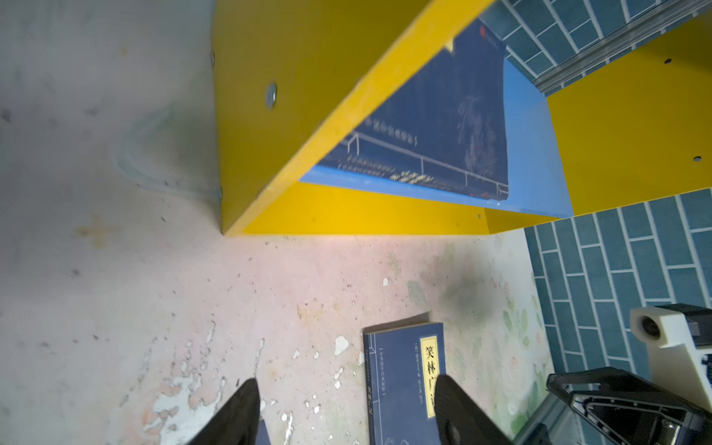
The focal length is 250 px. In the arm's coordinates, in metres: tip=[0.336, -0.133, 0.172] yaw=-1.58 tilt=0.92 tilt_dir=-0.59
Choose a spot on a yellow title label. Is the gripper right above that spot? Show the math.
Yellow title label: pixel (428, 343)
Going straight down, the gripper lands at: (236, 347)
Gap right in the image ≈ 0.245 m
Gap up in the image ≈ -0.013 m
Image right, in the arm's axes = (cos(yaw), sin(yaw)) = (cos(-1.58), sin(-1.58)) = (-0.009, -1.000)
Image up, in the arm's axes = (-sin(yaw), cos(yaw)) = (1.000, -0.009)
Move = gap right * image right + gap up * image up = 0.245 * (-0.009, -1.000) + (-0.013) * (1.000, -0.009) = (-0.015, -0.245) m
Goal = tip + move = (0.336, -0.133) + (-0.015, -0.245) = (0.321, -0.378) m
Distance to move = sqrt((-0.015)^2 + (-0.245)^2) = 0.245 m
Lined up (within 0.02 m)? 0.245 >= 0.02, so no
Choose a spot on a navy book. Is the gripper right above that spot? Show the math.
Navy book: pixel (406, 351)
Going straight down, the gripper lands at: (236, 347)
Gap right in the image ≈ 0.204 m
Gap up in the image ≈ -0.019 m
Image right, in the arm's axes = (cos(yaw), sin(yaw)) = (cos(-1.58), sin(-1.58)) = (-0.009, -1.000)
Image up, in the arm's axes = (-sin(yaw), cos(yaw)) = (1.000, -0.009)
Move = gap right * image right + gap up * image up = 0.204 * (-0.009, -1.000) + (-0.019) * (1.000, -0.009) = (-0.021, -0.204) m
Goal = tip + move = (0.336, -0.133) + (-0.021, -0.204) = (0.315, -0.337) m
Distance to move = sqrt((-0.021)^2 + (-0.204)^2) = 0.205 m
Lined up (within 0.02 m)? 0.205 >= 0.02, so no
